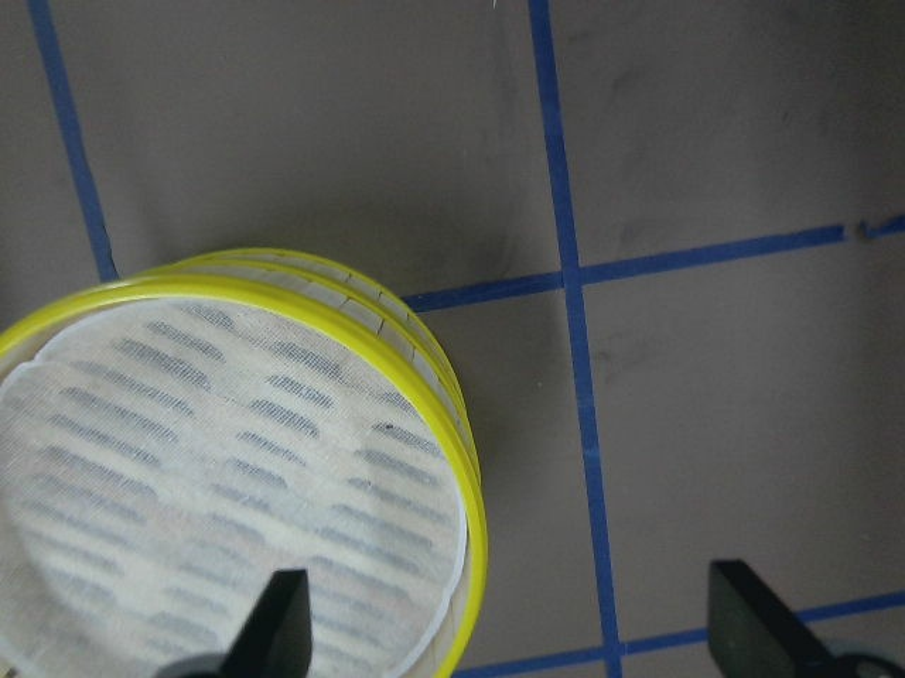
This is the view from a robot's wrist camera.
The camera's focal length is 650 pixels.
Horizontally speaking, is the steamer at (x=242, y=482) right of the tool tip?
No
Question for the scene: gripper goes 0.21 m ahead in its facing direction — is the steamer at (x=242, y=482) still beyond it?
No
